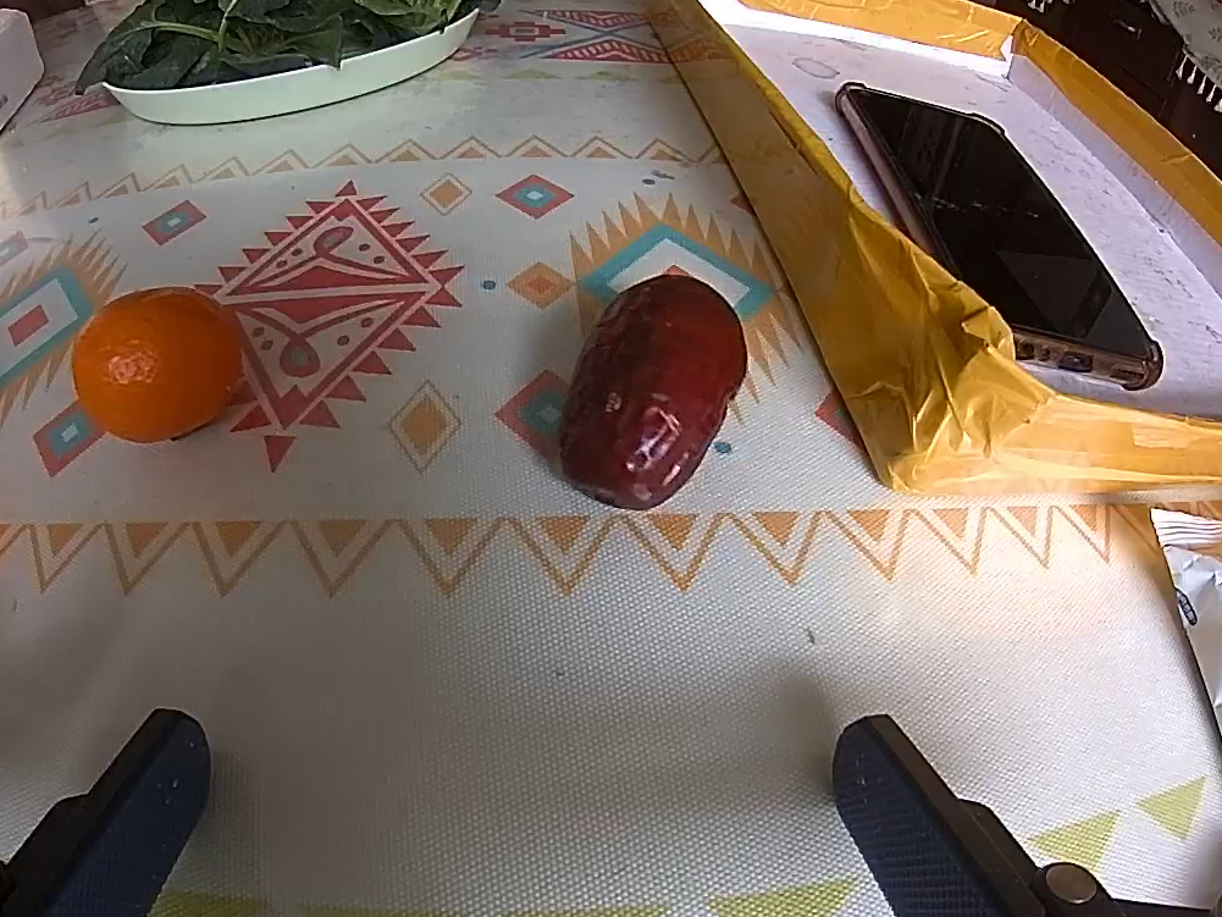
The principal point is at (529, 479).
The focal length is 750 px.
The camera defines the axes x right, y up, z forward. What's the position of the red date relative to it in centimetres?
(2.2, 1.6, 12.4)
Give the position of the phone in the camera frame (x right, y up, z forward), in centimetres.
(14.5, 8.1, 18.4)
